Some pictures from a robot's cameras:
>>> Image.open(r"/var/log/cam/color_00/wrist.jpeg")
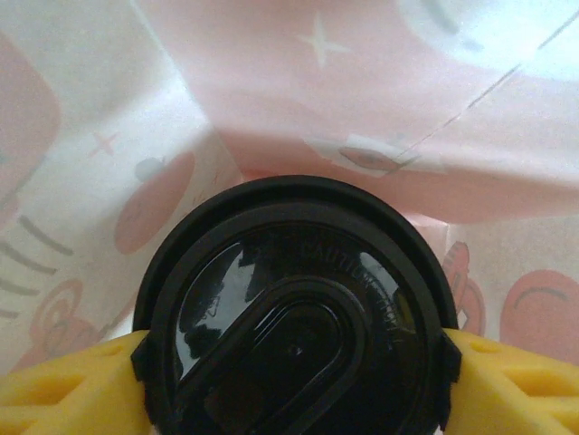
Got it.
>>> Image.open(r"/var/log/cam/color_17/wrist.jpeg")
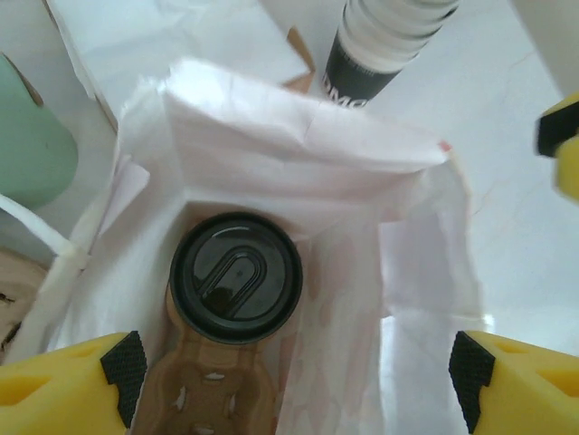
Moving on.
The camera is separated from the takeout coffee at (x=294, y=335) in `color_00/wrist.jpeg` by 8.3 cm.
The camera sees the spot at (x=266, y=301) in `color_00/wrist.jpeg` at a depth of 8.2 cm.
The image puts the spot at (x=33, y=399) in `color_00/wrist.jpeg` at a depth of 6.7 cm.
